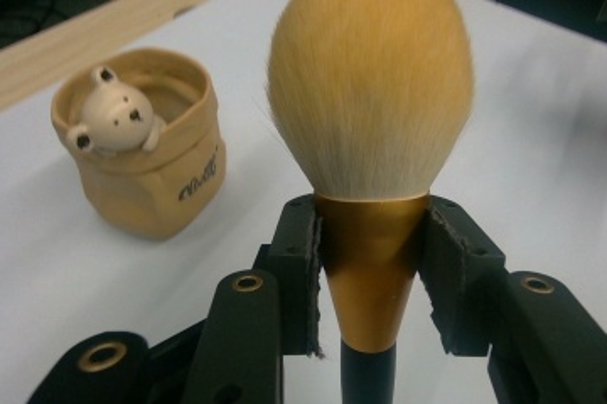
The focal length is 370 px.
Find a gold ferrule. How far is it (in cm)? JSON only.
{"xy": [370, 244], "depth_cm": 8.2}
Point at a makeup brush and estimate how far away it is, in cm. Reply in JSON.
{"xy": [370, 76], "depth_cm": 6.4}
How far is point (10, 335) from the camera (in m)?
0.185
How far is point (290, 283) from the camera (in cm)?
7.1
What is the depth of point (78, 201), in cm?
23.1
